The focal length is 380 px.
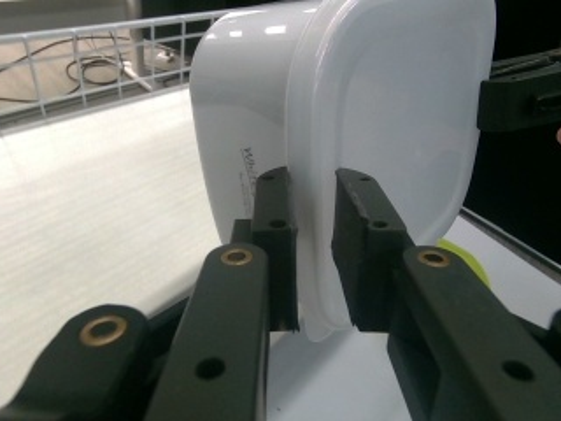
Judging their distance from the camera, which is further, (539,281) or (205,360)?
(539,281)

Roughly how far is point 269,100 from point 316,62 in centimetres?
2.7

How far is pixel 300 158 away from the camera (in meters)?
0.113

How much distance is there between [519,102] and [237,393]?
0.177 meters

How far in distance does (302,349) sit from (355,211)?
31.8 cm

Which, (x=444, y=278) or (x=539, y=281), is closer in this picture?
(x=444, y=278)

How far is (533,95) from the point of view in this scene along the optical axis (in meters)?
0.162

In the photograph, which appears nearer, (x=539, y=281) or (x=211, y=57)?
(x=211, y=57)

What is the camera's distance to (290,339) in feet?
1.252

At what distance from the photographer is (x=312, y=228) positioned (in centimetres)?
12.2

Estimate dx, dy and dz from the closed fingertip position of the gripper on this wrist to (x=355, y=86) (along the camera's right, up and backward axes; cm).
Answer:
(1.2, 4.2, -1.3)

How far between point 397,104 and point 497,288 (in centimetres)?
43.2

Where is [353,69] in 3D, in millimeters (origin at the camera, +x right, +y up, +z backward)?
(22, 44, -117)

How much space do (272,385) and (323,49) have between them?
0.318m

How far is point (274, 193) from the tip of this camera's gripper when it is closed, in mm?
20

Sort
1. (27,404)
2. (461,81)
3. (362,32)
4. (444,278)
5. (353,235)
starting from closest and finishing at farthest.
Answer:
(27,404)
(444,278)
(353,235)
(362,32)
(461,81)

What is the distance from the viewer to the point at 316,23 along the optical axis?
10.5cm

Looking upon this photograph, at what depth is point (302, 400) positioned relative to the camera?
342 mm

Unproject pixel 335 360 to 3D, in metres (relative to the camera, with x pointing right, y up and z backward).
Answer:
(0.055, -0.149, -0.376)

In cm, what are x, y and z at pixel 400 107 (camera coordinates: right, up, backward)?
(5.1, 4.3, -15.9)

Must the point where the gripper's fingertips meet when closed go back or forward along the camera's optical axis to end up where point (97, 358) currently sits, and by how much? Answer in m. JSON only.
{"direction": "back", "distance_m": 0.057}

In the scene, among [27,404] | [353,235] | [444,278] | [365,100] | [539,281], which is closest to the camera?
[27,404]

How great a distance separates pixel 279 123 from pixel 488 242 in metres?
0.529

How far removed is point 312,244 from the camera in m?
0.125

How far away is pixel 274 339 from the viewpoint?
36.8 cm

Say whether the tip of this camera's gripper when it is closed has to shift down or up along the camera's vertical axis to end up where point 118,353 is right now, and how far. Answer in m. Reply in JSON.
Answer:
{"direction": "down", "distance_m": 0.019}

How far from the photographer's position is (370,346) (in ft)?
1.296
